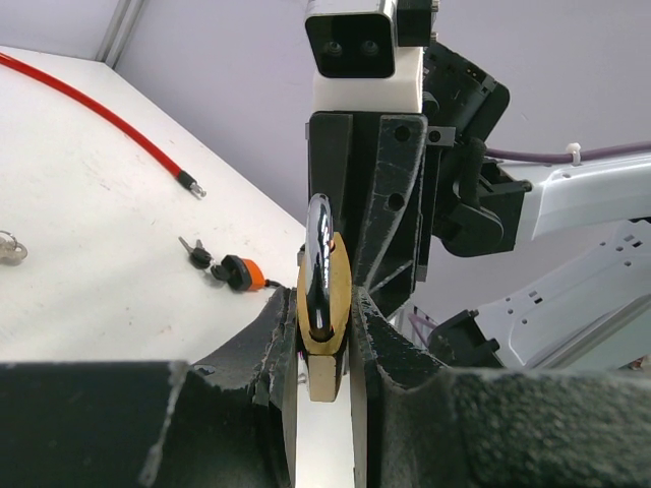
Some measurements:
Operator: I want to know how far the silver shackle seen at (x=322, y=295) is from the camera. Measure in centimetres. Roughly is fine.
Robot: 11 centimetres.
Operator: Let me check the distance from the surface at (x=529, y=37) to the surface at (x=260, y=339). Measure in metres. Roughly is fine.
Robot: 0.69 metres.
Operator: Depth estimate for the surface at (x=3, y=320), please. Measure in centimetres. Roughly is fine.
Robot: 28 centimetres.
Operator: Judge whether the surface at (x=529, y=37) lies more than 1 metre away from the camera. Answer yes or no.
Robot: No.
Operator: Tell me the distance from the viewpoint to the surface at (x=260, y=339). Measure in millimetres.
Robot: 93 millimetres.
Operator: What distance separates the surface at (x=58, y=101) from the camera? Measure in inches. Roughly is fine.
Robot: 21 inches.
